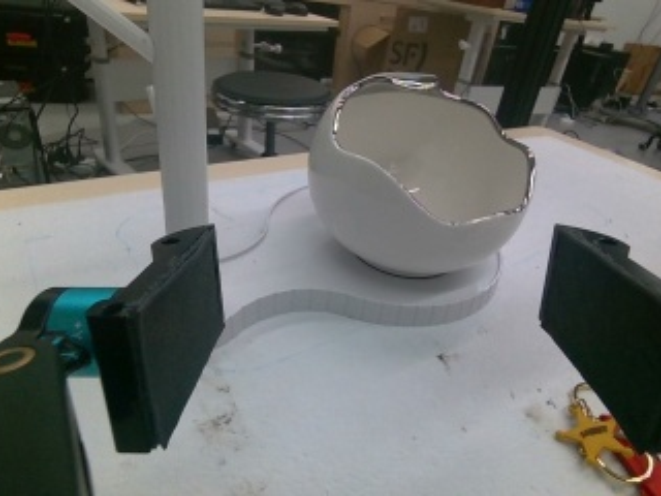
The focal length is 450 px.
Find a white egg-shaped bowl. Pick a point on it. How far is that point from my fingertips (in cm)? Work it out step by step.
Where the fingertips would meet: at (381, 277), depth ≈ 11.4 cm
White egg-shaped bowl: at (424, 176), depth ≈ 32.6 cm
Ahead = object depth - fingertip depth = 32.6 - 11.4 = 21.2 cm
Right of the fingertips ≈ 4.9 cm
Down from the fingertips ≈ -5.9 cm
Distance = sqrt(ahead^2 + right^2 + down^2) = sqrt(21.2^2 + 4.9^2 + (-5.9)^2) = 22.5 cm
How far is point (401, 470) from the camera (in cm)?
18.4
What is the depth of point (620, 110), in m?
3.689
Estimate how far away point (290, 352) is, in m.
0.230
